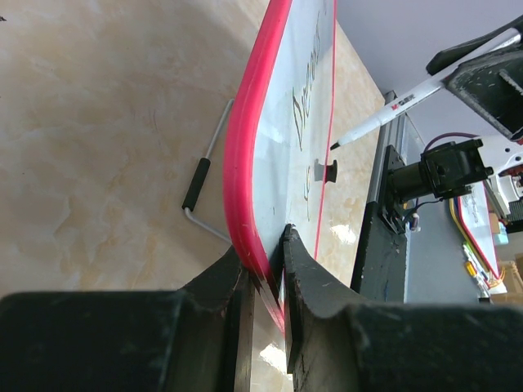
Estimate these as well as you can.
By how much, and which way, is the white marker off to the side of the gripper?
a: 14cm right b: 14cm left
a
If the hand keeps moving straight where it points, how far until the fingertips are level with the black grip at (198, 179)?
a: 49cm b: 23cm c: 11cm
c
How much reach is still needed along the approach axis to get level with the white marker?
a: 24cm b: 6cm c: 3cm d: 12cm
d
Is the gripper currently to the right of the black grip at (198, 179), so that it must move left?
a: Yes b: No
a
